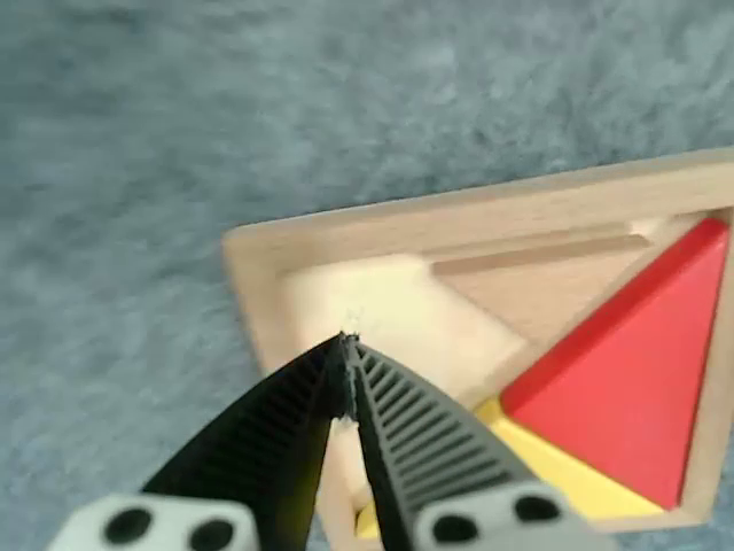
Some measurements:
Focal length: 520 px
Operator: Quick check: how far is pixel [391, 245] from pixel [585, 401]?
A: 165 mm
B: 42 mm
C: 67 mm
D: 105 mm
Robot: C: 67 mm
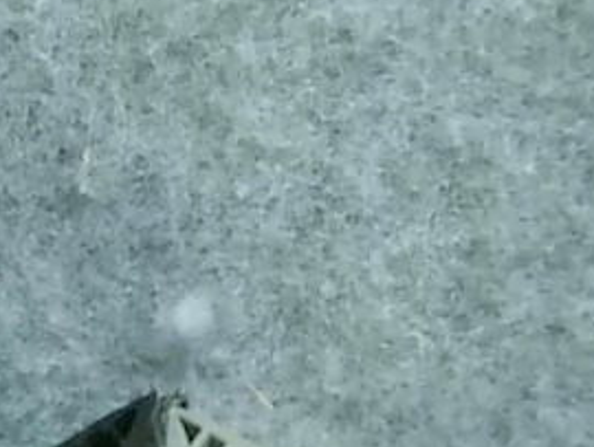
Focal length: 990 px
Operator: Quick check: how far is pixel [392, 373] from pixel [311, 421] (millimetres)? A rough figure will do.
Robot: 13 mm
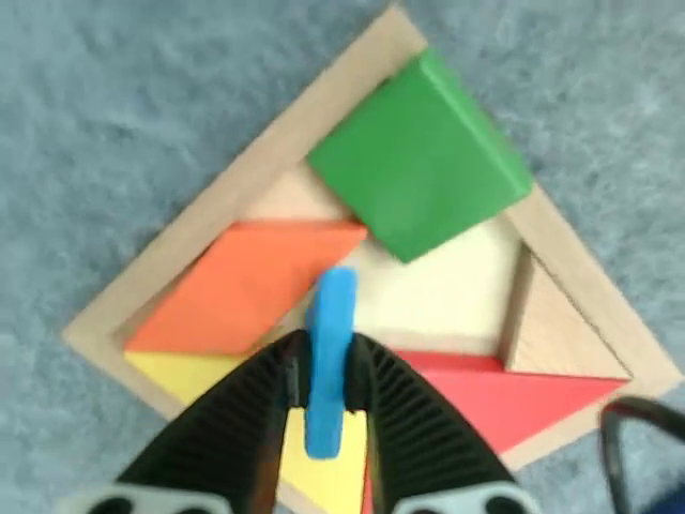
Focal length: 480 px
Operator: Quick check: how far is pixel [146, 226] from pixel [399, 411]?
A: 37 mm
B: 8 mm
C: 77 mm
D: 18 mm
Robot: C: 77 mm
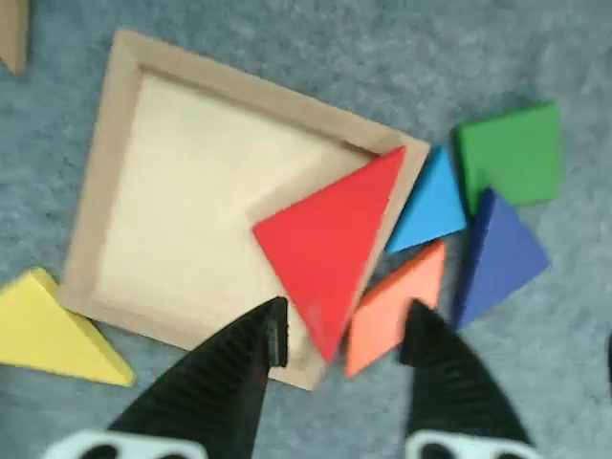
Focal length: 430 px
Operator: Quick check: how far is pixel [114, 28] from pixel [597, 248]?
A: 211 mm
B: 144 mm
C: 66 mm
D: 98 mm
Robot: A: 211 mm
